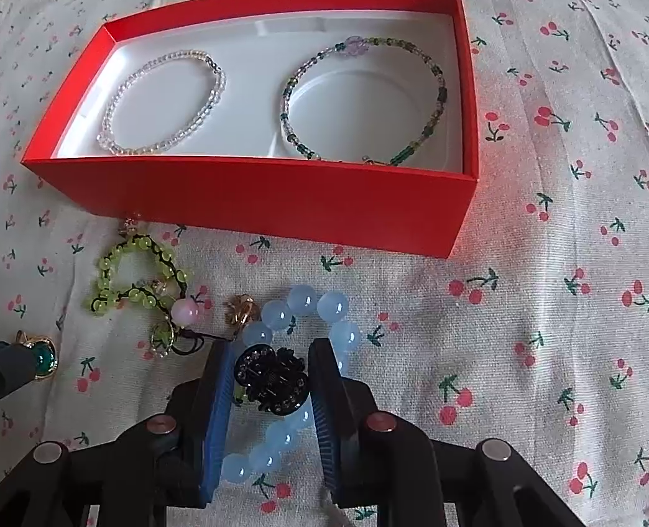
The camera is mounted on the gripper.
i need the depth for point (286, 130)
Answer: About 12.9 centimetres.
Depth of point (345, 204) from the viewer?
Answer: About 11.5 centimetres.
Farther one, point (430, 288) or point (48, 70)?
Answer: Point (48, 70).
